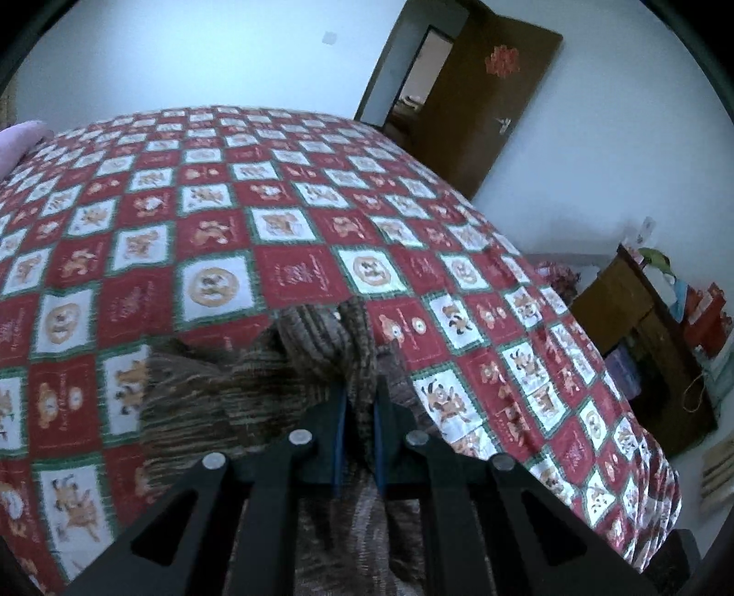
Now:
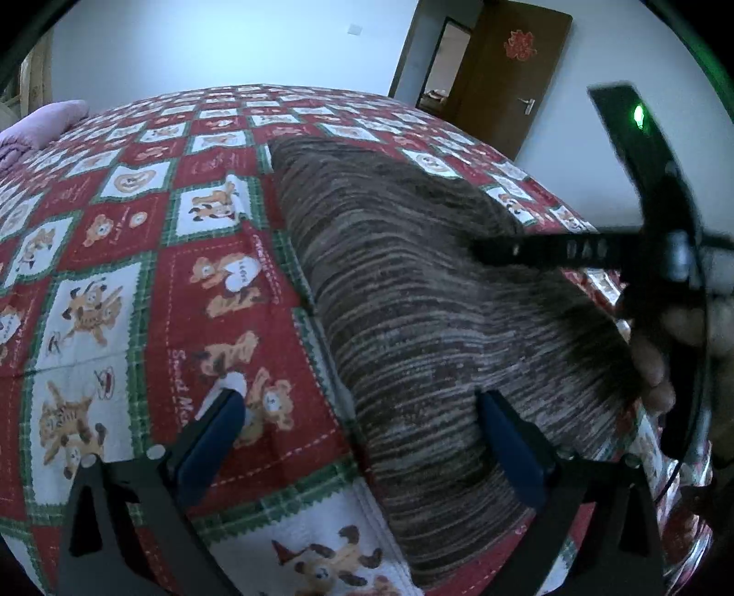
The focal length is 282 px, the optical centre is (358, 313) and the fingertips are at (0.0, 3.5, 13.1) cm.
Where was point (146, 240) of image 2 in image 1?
[89, 435]
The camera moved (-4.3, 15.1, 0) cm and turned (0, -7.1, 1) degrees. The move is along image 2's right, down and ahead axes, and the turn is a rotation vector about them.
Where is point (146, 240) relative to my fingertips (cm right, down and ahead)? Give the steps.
Same point in image 1: (89, 435)
Lens distortion: too large to triangulate
Depth ≈ 15.3 cm
Right of the camera ≈ -15.1 cm
Down from the camera ≈ -5.2 cm
From the fingertips = (right, down, depth) - fingertips = (-15.1, -5.2, 15.3) - (0.0, 3.5, 13.1) = (-15.1, -8.7, 2.2) cm
Between the fingers? no
